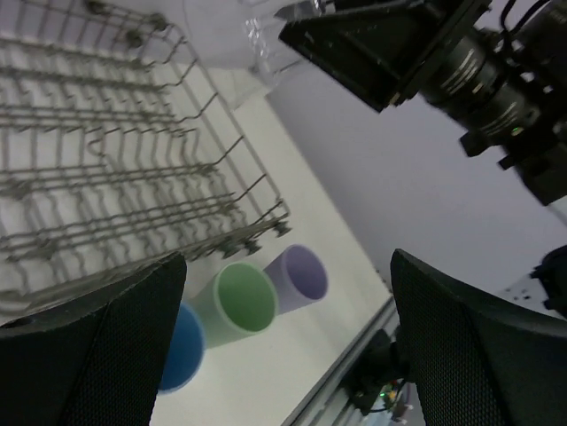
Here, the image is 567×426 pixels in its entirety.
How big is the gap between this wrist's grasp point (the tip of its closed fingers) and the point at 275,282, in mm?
331

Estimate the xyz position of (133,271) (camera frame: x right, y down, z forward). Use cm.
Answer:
(-20.0, 7.3, 44.6)

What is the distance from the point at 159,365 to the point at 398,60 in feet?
0.69

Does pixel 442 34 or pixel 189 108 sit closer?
pixel 442 34

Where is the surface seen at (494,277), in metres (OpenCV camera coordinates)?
(0.484, 0.148, 0.808)

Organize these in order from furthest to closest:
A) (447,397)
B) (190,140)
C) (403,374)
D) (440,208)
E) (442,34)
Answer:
1. (440,208)
2. (190,140)
3. (403,374)
4. (442,34)
5. (447,397)

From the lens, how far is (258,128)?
852mm

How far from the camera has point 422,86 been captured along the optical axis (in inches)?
9.65

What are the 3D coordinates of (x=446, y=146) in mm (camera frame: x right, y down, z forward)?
(369, -157, 804)

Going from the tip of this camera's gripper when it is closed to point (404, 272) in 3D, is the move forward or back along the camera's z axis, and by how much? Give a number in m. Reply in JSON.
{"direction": "back", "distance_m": 0.019}

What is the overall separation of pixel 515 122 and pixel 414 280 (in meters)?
0.22

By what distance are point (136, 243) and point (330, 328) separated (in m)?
0.38

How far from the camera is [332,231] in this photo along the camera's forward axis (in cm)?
83.9

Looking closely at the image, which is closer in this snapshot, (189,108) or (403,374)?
(403,374)

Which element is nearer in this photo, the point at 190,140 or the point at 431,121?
the point at 190,140

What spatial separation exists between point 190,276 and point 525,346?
48.9cm

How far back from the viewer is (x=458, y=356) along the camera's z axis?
0.09m

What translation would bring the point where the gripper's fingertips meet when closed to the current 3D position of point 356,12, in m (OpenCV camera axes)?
(0.043, -0.139, 0.058)

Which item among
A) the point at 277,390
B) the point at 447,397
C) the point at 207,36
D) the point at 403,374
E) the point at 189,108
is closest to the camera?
the point at 447,397

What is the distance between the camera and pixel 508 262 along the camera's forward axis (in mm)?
785

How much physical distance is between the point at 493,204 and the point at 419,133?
232 millimetres

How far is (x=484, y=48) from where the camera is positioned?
0.789 feet

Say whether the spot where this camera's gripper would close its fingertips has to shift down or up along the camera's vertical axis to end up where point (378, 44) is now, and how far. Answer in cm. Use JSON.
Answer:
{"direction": "up", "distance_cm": 12.4}

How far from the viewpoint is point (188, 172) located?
61.1cm

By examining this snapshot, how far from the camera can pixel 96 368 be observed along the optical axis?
8.2 centimetres

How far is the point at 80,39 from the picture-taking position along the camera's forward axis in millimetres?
587

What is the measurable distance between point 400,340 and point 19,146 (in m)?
0.65
